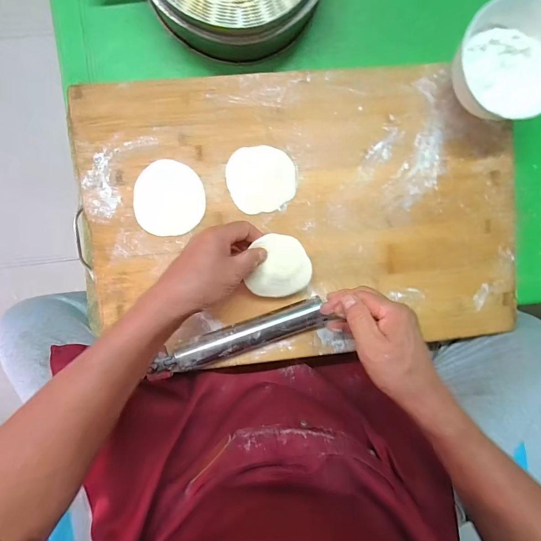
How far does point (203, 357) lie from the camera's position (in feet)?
1.39

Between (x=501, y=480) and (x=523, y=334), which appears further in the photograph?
(x=523, y=334)

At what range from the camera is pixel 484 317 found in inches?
18.88

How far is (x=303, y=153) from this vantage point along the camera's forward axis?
44.5cm

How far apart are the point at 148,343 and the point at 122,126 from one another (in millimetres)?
288

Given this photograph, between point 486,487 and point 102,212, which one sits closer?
point 486,487

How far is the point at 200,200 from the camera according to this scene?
441 mm

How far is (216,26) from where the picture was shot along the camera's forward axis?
1.304 ft

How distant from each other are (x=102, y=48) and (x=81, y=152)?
0.15 meters

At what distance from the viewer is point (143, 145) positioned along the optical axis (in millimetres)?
432

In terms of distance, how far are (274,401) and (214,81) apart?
443 mm

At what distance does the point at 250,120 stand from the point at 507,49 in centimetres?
33.3

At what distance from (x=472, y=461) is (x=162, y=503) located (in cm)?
34.0

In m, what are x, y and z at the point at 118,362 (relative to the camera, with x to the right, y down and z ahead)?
(-0.137, 0.083, 0.299)

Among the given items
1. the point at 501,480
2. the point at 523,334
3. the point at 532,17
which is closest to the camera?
the point at 501,480

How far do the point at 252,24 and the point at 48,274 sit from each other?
104.9 centimetres

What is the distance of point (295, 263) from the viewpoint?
41.9cm

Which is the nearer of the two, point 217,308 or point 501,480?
point 501,480

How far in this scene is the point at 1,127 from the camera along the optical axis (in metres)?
0.96

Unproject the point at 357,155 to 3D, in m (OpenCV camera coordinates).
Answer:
(0.119, -0.157, 0.451)

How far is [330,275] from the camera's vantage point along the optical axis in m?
0.47

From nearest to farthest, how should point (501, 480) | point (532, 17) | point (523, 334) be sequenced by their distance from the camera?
point (501, 480), point (532, 17), point (523, 334)

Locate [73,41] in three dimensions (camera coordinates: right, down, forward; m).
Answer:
(-0.258, -0.299, 0.434)
